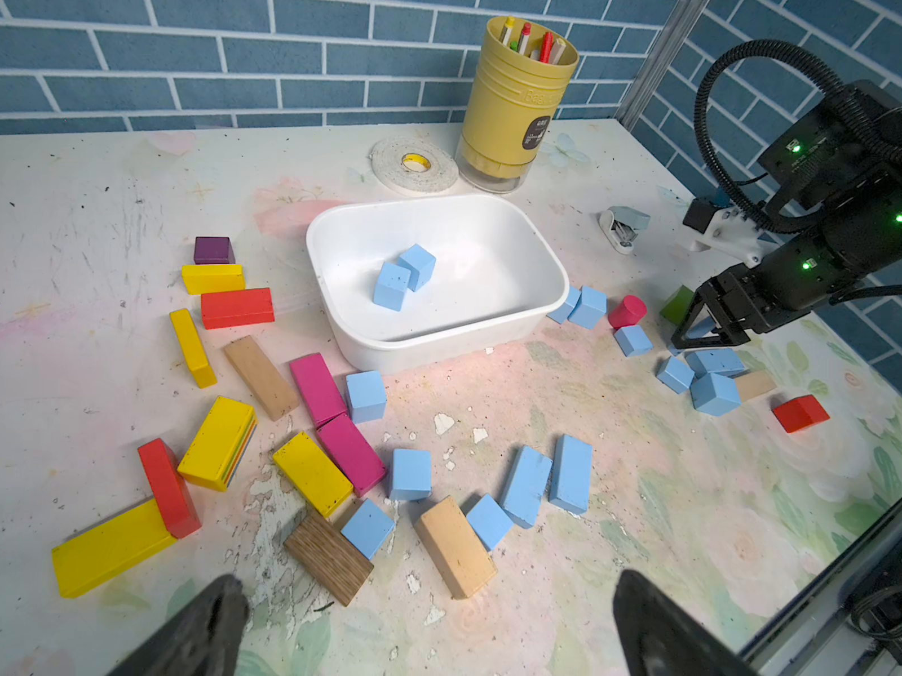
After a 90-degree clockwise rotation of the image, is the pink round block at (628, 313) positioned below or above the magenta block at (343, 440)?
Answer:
below
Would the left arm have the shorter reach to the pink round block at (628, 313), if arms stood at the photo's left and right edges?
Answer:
no
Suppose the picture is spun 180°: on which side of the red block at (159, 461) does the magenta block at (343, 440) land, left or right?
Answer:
left
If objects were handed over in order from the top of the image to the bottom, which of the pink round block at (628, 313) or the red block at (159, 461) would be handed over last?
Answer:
the red block
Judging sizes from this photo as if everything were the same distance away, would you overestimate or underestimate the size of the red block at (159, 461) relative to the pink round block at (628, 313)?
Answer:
overestimate
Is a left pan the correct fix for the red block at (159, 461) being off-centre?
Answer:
yes
